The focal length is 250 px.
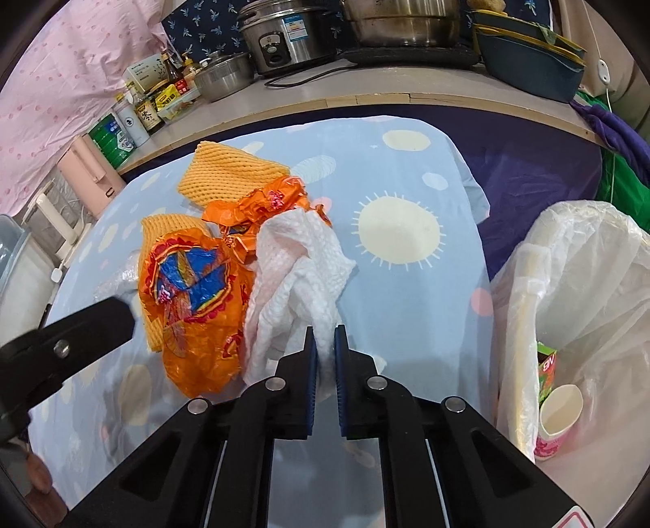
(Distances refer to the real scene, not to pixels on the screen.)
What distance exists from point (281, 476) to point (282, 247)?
4.91 inches

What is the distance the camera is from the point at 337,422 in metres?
0.113

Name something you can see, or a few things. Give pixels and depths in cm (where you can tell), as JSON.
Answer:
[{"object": "orange snack wrapper", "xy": [195, 300], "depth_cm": 11.2}, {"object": "white plastic bag", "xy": [576, 284]}, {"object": "green carton", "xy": [546, 365]}, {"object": "white paper towel", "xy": [300, 276], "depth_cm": 12.2}, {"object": "paper cup", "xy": [560, 410]}]

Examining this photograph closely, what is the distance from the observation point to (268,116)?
1.086 feet

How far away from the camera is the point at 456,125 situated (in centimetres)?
32.5

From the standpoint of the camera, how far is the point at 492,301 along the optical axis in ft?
0.437

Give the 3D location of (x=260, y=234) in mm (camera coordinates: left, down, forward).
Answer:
(37, -21, 135)

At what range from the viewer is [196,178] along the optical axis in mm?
231

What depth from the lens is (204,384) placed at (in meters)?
0.114

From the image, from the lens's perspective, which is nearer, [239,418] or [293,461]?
[239,418]

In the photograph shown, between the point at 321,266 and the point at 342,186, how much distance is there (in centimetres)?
10.0

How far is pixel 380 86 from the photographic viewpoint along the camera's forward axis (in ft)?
0.936

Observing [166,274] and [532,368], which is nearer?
[532,368]

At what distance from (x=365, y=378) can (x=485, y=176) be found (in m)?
0.483

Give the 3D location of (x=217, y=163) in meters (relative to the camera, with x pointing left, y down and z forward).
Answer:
(0.112, -0.113, 0.226)

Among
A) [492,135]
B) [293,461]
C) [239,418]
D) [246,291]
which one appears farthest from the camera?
[492,135]

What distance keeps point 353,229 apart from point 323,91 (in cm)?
28.6

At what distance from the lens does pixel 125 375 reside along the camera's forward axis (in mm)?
151
